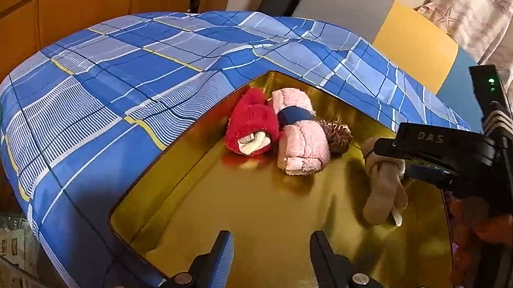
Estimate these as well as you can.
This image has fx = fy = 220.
Which side of the red fuzzy roll, right or left, should a spoon go if it must sit between the red fuzzy roll and the beige mitten in the picture?

right

Reading the image from its left edge, does the brown scrunchie come later than the red fuzzy roll?

yes

Should a rope on the brown scrunchie be pulled rightwards to centre it in the frame?

no

